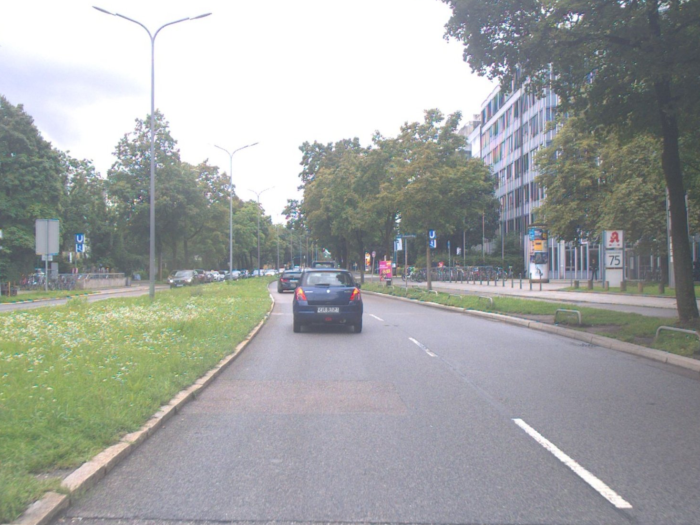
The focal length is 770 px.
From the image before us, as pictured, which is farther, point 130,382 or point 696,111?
point 696,111

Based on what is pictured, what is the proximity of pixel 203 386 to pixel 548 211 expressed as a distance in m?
49.2

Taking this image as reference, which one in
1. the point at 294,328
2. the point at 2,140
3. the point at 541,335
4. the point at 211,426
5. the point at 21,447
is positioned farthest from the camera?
the point at 2,140

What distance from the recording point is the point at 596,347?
585 inches

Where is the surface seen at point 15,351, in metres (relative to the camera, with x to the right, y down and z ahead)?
(-4.92, 1.25, 11.32)

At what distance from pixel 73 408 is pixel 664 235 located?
4312cm

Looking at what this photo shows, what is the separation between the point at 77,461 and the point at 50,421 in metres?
1.03

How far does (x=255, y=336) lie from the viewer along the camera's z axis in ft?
53.9

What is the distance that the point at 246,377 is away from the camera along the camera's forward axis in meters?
10.8

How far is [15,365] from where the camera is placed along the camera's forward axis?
9932 millimetres

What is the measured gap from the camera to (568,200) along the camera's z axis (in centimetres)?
5540

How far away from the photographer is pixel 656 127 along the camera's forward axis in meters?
18.3

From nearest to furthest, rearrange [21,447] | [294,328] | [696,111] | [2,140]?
[21,447], [696,111], [294,328], [2,140]

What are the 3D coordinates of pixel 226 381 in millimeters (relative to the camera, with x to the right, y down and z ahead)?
(-1710, 1569, 10607)

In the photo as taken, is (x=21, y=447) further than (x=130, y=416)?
No

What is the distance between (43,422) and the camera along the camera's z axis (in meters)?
6.42

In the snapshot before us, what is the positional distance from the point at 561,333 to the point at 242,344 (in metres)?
7.95

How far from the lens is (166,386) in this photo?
8596mm

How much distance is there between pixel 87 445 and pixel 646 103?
15064 mm

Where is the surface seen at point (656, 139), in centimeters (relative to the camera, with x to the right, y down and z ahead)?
(794, -303, 1999)

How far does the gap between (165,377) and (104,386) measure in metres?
0.75

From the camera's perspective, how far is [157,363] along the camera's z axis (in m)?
9.55

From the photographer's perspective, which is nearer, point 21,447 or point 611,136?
point 21,447
